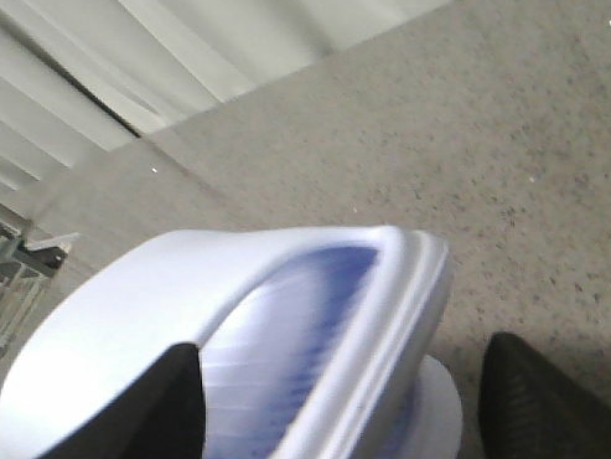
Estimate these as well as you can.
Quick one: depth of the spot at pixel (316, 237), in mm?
Looks like 168 mm.
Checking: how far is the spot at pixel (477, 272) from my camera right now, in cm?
Somewhere near 34.1 cm.
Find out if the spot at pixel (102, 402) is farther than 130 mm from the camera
yes
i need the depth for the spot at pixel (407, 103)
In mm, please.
Around 499 mm.
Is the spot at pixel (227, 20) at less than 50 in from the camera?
yes
